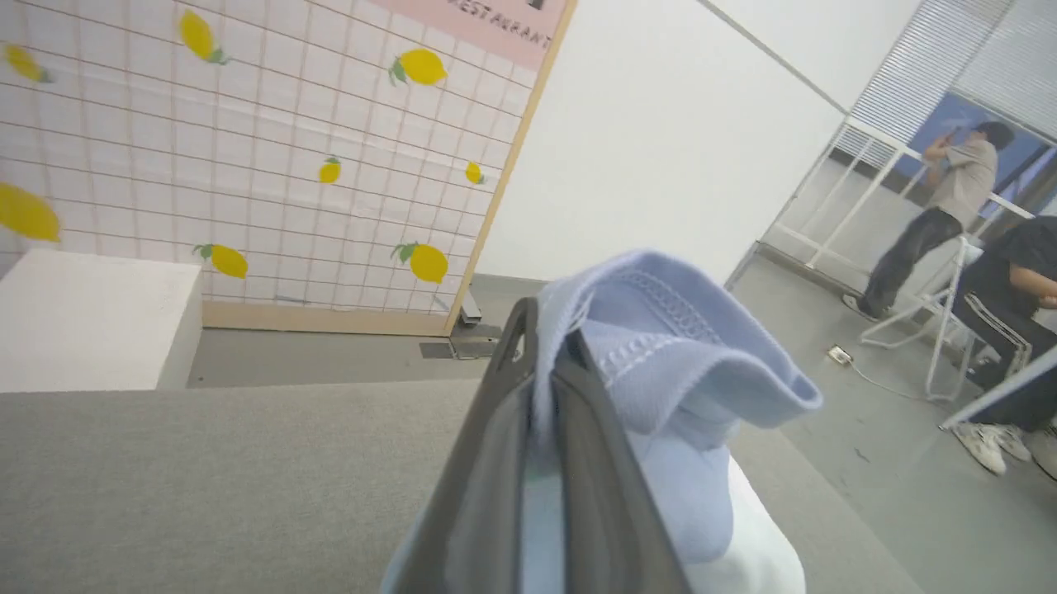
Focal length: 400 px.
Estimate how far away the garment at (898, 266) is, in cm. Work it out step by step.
Actual size ≈ 67.7 cm
Edge pixels: (859, 307), (948, 214)
Size in the image = sqrt((948 - 859)^2 + (307 - 214)^2) = 129 px
Depth = focal length * actual size / size in the image = 400 * 67.7 / 129 = 209.9 cm
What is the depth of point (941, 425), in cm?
162.7
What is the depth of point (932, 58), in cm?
199.5
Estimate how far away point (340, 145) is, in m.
0.611
